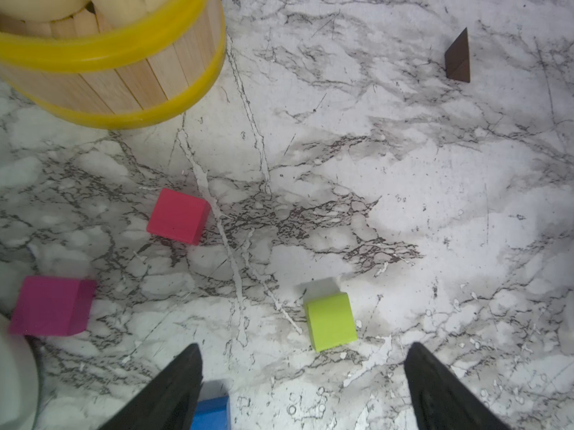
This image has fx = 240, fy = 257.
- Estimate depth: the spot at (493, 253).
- 7.9in
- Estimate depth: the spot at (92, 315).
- 6.4in
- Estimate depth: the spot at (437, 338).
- 7.1in
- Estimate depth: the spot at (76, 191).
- 7.0in
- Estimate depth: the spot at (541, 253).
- 8.1in
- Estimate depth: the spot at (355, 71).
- 8.9in
